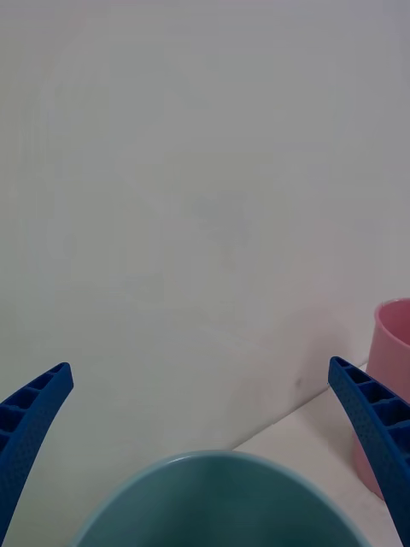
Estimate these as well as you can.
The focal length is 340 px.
Checking: how far is the point at (125, 143) from my camera right now?
A: 0.576 m
B: 0.059 m
C: 0.125 m
D: 0.269 m

D

Is the point at (90, 292) at less than 0.46 m from the camera?
A: Yes
B: No

A

Quick check: how far is the point at (207, 266) from the point at (343, 96)?
A: 0.257 m
B: 0.128 m

A

From this vantage point, how far off is the point at (207, 266)?
A: 0.624 m
B: 0.353 m
C: 1.104 m

B

Give me the depth of the point at (343, 96).
A: 0.388 m
B: 0.275 m

A

